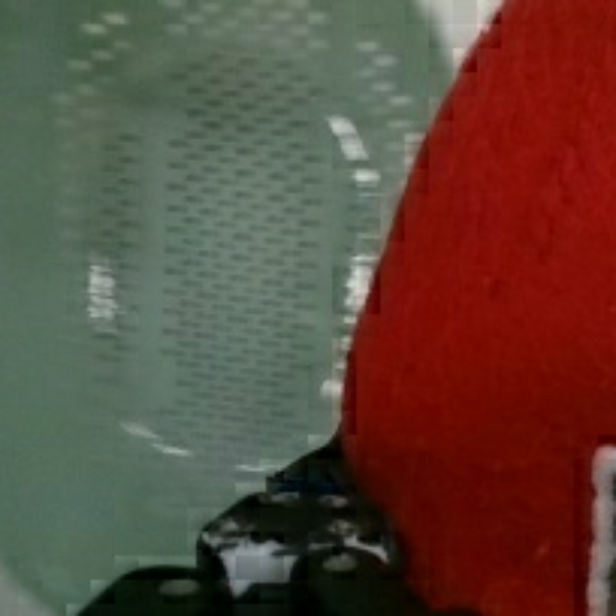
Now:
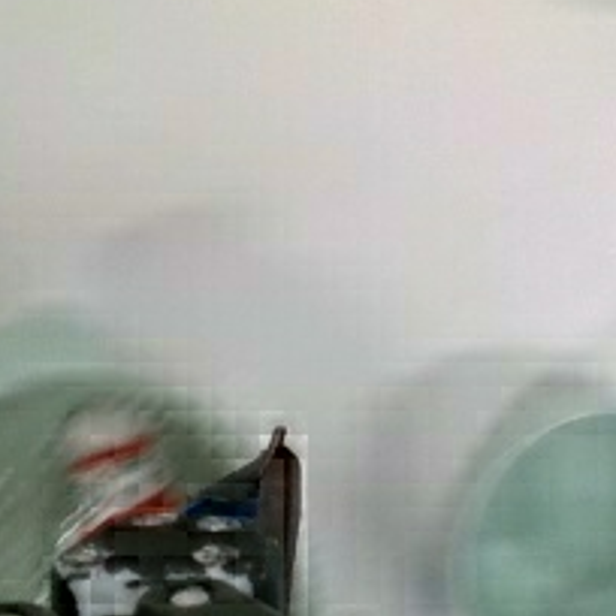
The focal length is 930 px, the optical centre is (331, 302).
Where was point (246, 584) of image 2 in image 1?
on the gripper
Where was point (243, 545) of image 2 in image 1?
on the gripper
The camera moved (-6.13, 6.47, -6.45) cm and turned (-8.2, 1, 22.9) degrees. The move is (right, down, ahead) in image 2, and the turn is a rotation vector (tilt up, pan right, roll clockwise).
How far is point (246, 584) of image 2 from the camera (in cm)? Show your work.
In image 1: it moves with the camera, so can't triangulate
Depth ≈ 11.0 cm
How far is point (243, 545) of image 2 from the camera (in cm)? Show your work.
In image 1: it moves with the camera, so can't triangulate
Depth ≈ 11.7 cm
